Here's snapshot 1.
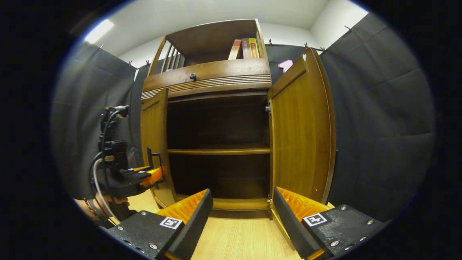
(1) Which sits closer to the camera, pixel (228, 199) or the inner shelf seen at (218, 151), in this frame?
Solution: the inner shelf seen at (218, 151)
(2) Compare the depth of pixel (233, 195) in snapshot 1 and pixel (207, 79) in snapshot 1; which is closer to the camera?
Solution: pixel (207, 79) in snapshot 1
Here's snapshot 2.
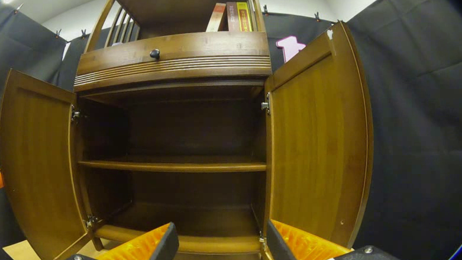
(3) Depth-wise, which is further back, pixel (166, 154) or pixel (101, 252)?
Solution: pixel (166, 154)
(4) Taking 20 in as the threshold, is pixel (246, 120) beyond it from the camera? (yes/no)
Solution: yes
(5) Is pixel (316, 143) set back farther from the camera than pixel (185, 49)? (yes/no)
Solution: no
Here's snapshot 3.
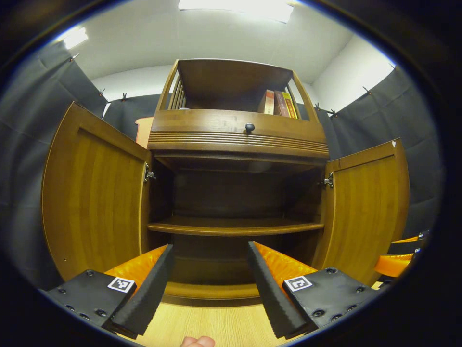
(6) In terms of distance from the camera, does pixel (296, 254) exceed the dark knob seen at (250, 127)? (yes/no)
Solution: yes
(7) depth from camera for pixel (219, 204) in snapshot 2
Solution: 31.4 in
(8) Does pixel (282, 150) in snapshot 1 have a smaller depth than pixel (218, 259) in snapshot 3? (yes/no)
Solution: yes
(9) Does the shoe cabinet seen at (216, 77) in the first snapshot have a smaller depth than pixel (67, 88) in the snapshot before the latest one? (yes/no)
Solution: yes
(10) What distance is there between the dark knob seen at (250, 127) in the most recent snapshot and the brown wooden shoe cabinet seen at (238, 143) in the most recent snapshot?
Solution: 2.4 in
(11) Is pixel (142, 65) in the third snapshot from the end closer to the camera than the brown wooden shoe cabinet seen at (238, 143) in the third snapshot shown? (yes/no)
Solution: no
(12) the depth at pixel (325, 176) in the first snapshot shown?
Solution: 5.5 in
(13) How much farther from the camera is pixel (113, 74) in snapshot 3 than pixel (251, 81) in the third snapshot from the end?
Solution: 41.6 in
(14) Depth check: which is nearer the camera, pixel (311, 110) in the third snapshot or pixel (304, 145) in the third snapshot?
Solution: pixel (304, 145) in the third snapshot
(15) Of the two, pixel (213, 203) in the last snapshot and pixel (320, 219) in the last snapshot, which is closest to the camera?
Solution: pixel (320, 219) in the last snapshot
